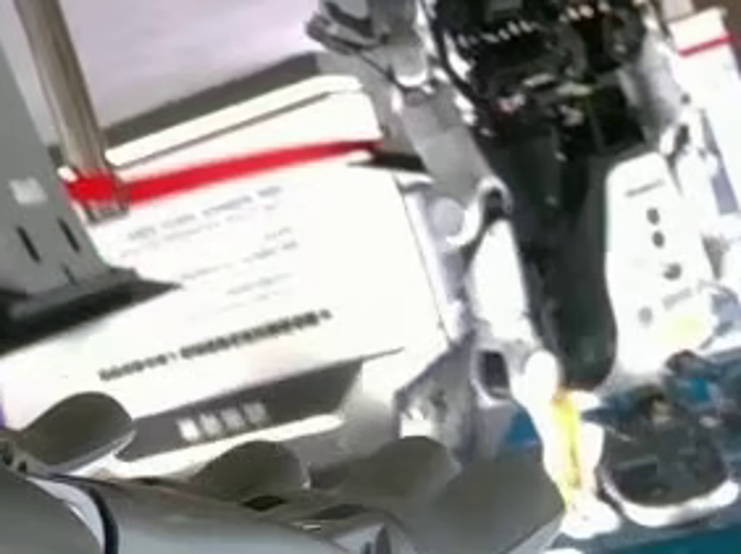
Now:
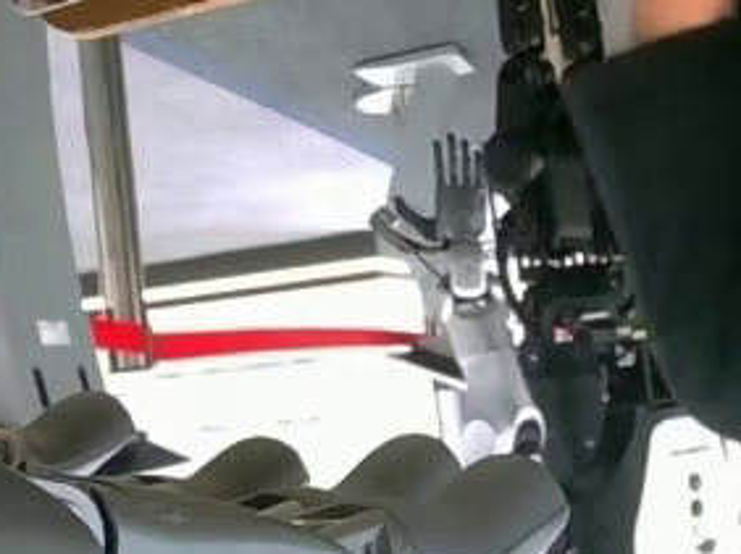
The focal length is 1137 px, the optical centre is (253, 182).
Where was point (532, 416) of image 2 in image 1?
[493, 185]
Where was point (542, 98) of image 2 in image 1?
out of view
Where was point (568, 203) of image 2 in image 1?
out of view
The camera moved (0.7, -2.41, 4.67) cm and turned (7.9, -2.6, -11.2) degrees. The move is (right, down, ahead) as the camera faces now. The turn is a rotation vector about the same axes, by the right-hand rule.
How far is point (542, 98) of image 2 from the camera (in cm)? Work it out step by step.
Same point in image 1: out of view, so can't triangulate
Estimated depth ≈ 204.3 cm
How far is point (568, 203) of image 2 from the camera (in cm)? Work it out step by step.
Same point in image 1: out of view, so can't triangulate
Estimated depth ≈ 195.8 cm
